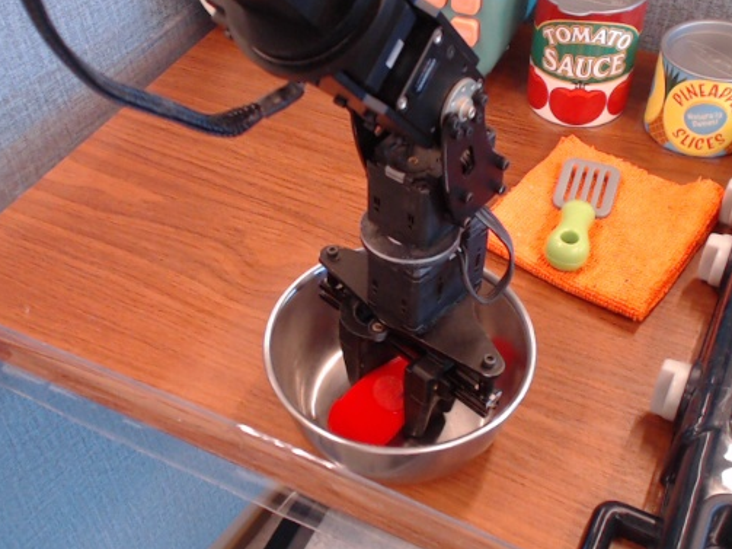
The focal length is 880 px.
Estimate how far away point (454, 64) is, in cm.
27.4
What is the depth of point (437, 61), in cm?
26.5
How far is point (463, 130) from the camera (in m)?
0.293
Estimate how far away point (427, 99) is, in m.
0.270
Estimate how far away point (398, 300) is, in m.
0.359
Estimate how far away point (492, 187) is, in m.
0.337
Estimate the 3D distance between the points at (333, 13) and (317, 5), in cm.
0.7
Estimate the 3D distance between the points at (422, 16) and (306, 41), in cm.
5.3
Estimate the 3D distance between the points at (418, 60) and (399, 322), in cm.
13.3
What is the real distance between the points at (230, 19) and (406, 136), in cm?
6.7
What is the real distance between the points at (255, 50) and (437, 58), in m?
0.059
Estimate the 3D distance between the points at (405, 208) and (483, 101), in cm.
5.2
